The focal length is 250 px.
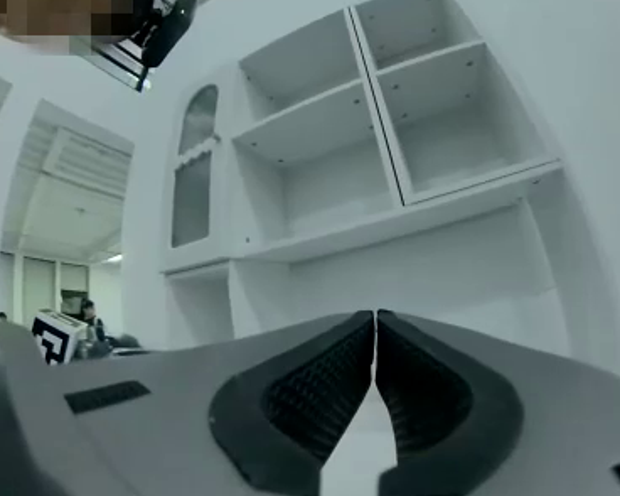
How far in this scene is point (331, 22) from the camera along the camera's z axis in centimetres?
56.7

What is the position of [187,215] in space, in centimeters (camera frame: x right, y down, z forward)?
(-34.3, -7.9, 71.3)

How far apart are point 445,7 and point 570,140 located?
521mm

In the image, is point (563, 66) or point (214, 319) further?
point (214, 319)

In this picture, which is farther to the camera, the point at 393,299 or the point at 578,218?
the point at 393,299

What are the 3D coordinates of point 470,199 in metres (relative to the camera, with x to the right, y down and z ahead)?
(0.280, -0.075, 0.383)

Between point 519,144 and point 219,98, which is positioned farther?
point 219,98

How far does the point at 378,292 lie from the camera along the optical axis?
0.692 metres

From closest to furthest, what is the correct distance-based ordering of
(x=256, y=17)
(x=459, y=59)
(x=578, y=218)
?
(x=578, y=218), (x=459, y=59), (x=256, y=17)

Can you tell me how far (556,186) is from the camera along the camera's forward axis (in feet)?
1.050

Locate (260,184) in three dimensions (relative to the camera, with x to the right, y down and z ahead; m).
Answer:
(-0.150, -0.180, 0.748)

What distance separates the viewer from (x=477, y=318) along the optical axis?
55.0 cm

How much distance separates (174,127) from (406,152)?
798 mm

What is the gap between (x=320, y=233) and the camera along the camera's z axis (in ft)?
1.622

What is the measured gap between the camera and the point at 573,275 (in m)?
0.345

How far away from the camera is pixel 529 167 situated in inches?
11.77

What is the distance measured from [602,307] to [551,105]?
1.758 ft

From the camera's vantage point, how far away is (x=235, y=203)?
25.52 inches

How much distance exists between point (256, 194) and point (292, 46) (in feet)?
1.580

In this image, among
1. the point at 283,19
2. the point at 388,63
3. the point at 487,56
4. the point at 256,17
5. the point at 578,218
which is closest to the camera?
the point at 578,218

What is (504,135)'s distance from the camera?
433 mm

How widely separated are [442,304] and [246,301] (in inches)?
18.67

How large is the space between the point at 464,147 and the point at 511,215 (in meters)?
0.223
